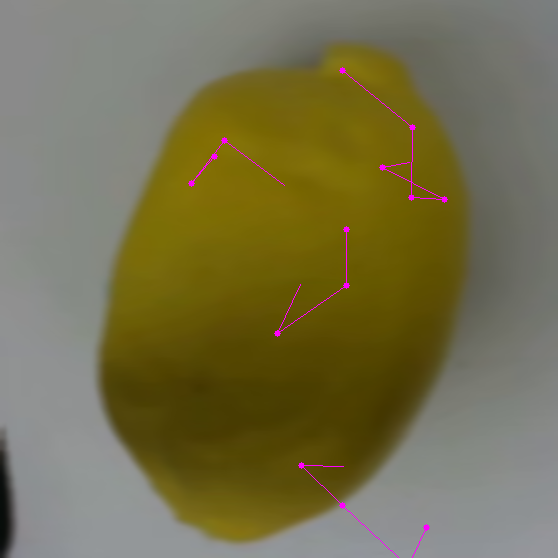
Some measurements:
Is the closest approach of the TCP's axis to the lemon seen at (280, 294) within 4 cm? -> yes
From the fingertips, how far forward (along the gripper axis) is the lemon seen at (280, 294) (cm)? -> 0.6 cm
